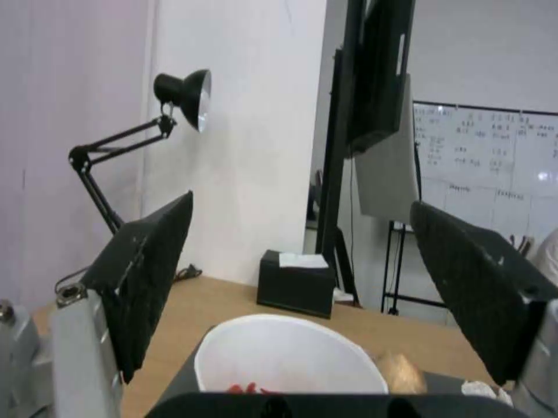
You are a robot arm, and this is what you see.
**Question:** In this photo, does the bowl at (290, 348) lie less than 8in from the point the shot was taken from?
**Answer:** No

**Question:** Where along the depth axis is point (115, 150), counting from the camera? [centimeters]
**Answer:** Approximately 73.5cm.

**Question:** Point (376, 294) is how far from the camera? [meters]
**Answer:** It's 3.054m away.

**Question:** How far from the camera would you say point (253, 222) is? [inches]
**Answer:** Approximately 34.6in.

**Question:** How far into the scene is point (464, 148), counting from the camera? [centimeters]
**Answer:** Its depth is about 273.3cm.

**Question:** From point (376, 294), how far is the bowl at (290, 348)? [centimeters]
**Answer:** They're about 285.9cm apart.

